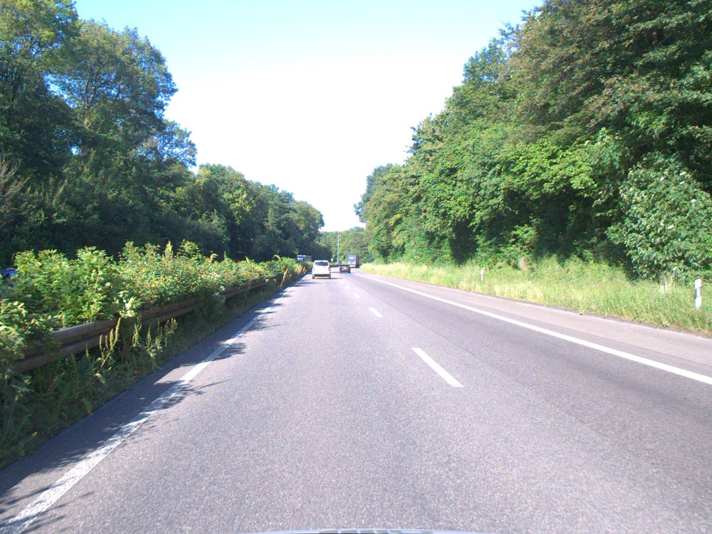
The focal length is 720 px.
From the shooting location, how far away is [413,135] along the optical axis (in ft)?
234

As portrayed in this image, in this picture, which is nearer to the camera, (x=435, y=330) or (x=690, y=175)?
(x=435, y=330)

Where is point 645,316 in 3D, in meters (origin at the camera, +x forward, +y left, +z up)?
(19.06, -7.61, -1.24)

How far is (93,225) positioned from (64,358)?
5109cm

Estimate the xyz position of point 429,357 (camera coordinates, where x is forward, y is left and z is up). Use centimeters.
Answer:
(1171, -118, -139)

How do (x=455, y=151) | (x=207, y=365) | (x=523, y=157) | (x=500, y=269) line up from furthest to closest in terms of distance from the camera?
(x=455, y=151), (x=500, y=269), (x=523, y=157), (x=207, y=365)

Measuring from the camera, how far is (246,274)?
2557 cm

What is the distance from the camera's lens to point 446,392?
8493mm

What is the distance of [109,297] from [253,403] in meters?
2.97

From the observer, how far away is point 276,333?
15.2 meters

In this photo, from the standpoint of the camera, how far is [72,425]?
6.64m

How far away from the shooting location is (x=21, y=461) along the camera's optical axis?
539 centimetres

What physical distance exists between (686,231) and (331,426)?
1947cm

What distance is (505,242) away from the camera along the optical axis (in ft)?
154

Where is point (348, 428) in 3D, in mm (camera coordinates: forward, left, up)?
(6623, 66, -1415)

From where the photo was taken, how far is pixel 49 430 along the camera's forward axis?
20.6 feet

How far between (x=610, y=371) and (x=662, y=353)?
106 inches

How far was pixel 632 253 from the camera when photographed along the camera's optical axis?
2786 centimetres

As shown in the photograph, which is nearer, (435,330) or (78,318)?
(78,318)

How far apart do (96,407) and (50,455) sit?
1.56 meters

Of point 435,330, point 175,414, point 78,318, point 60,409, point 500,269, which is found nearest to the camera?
point 60,409

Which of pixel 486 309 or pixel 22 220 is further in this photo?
pixel 22 220

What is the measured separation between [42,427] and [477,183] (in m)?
39.0
